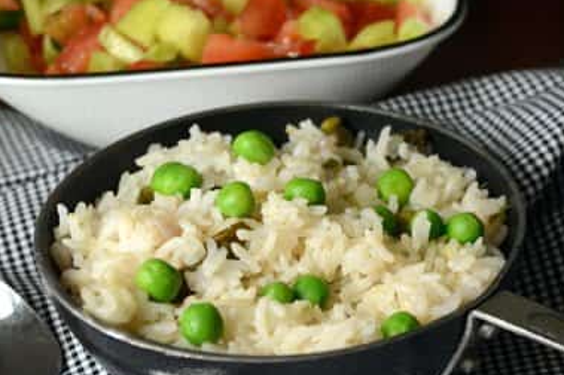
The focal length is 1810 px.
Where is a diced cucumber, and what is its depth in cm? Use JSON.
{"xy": [185, 30], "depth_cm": 51.3}
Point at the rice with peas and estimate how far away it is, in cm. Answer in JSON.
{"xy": [280, 241], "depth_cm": 41.4}
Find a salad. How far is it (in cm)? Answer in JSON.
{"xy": [197, 3], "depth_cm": 53.2}
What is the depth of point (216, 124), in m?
0.461
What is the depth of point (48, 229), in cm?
42.6
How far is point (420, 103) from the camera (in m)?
0.501
